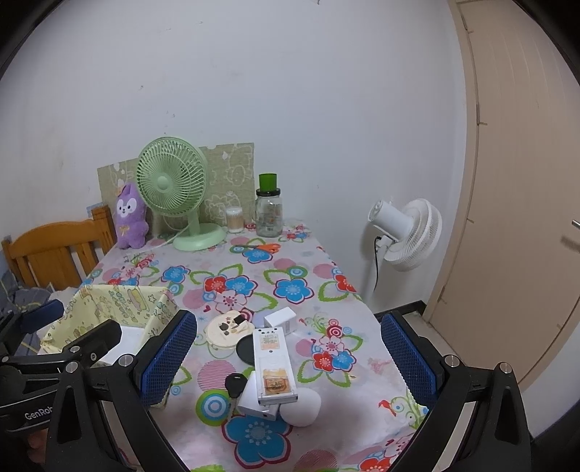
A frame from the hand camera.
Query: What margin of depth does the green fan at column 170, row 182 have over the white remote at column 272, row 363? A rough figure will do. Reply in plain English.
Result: Close to 224 mm.
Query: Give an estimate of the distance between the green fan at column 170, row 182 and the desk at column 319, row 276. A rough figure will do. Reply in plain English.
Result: Close to 417 mm.
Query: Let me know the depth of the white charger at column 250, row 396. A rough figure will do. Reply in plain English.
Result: 221 mm.
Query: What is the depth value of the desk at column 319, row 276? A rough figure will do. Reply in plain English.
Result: The desk at column 319, row 276 sits about 494 mm away.
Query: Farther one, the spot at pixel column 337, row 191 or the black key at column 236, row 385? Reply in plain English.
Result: It would be the spot at pixel column 337, row 191.
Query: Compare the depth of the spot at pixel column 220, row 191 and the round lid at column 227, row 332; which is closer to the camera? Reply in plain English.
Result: Closer: the round lid at column 227, row 332
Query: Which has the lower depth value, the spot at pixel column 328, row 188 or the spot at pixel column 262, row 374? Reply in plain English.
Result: The spot at pixel column 262, row 374 is closest.
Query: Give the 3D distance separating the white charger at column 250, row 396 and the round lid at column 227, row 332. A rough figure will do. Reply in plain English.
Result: I get 131 mm.
